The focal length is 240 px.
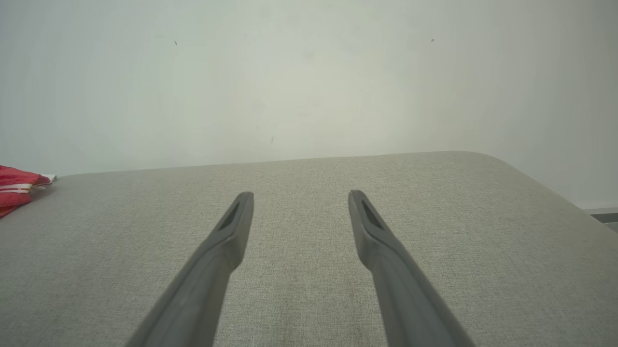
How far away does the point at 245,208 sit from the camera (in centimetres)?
9.9

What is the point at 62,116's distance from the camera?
615 millimetres

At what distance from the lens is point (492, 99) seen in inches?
21.76

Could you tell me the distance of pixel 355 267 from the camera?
0.746 feet

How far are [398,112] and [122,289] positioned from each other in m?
0.61

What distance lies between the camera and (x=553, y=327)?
16.9 cm

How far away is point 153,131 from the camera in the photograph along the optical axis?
0.63 m

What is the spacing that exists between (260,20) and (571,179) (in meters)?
0.93

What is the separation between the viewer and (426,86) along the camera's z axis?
1.806 ft

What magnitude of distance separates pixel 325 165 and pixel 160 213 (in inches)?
10.83

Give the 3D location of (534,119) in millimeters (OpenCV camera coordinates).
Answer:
(557, -182, 567)

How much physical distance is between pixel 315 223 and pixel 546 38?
2.176ft

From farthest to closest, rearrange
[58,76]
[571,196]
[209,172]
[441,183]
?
[571,196] → [58,76] → [209,172] → [441,183]

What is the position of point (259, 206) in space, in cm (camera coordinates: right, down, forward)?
(-7.1, 2.0, 32.2)

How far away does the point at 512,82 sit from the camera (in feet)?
1.74

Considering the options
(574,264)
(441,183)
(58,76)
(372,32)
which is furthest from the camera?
(58,76)

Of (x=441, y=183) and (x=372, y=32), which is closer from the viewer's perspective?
(x=441, y=183)

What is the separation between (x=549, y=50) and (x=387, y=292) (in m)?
0.75

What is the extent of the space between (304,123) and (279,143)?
8.7 cm

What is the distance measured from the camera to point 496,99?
55.2 centimetres

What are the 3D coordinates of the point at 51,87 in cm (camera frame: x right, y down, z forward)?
(-68.6, -27.8, 58.0)

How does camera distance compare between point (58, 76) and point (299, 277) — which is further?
point (58, 76)

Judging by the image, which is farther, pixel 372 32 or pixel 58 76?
pixel 58 76
